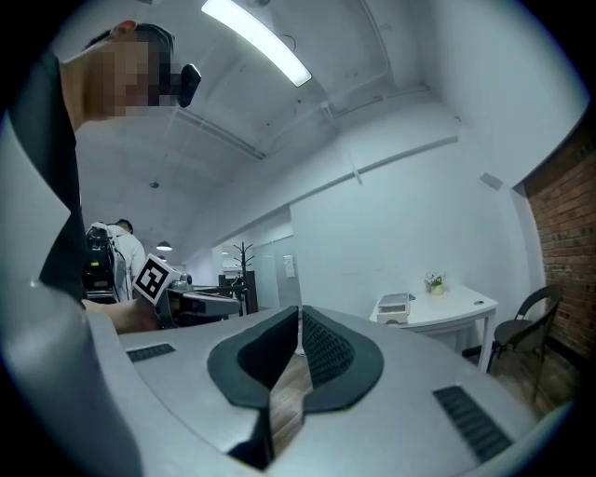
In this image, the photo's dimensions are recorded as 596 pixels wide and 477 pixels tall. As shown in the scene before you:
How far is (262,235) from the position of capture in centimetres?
514.4

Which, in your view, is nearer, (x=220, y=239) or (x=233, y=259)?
(x=220, y=239)

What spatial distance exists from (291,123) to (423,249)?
2.367 metres

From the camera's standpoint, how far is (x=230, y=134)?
197.0 cm

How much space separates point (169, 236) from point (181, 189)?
3.300 m

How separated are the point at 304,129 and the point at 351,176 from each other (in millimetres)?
1291

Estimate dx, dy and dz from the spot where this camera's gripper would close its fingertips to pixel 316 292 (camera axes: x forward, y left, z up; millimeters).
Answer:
(1518, -217, -610)

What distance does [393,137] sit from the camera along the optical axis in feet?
3.934

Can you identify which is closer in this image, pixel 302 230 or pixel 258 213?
pixel 302 230

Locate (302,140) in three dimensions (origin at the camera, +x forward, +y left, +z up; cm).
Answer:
(201.3, -5.6, 157.7)

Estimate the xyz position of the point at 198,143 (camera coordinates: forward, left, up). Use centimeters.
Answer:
(208.5, 194.0, 181.5)

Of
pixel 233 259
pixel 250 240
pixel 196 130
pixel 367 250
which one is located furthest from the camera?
pixel 250 240

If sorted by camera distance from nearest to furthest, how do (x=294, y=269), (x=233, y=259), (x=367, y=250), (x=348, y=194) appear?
1. (x=367, y=250)
2. (x=348, y=194)
3. (x=294, y=269)
4. (x=233, y=259)

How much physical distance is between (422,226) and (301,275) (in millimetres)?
1453

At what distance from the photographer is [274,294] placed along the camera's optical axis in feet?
14.730

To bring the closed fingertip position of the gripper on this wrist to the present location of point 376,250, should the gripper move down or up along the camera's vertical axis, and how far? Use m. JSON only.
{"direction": "down", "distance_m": 0.075}

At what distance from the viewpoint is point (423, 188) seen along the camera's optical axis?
3.472ft

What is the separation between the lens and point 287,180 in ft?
6.874

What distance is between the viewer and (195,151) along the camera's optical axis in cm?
221.1

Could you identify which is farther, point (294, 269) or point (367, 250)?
point (294, 269)

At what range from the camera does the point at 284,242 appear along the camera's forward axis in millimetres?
4484

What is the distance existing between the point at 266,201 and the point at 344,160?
1384mm

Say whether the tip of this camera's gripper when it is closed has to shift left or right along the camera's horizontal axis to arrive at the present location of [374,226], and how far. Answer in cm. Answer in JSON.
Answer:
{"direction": "right", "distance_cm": 78.0}

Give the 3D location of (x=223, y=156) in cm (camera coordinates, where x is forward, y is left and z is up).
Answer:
(257.2, 163.6, 175.8)

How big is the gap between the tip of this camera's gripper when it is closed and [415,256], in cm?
144.1

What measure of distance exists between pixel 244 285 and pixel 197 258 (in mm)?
4009

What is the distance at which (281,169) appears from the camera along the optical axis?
87.02 inches
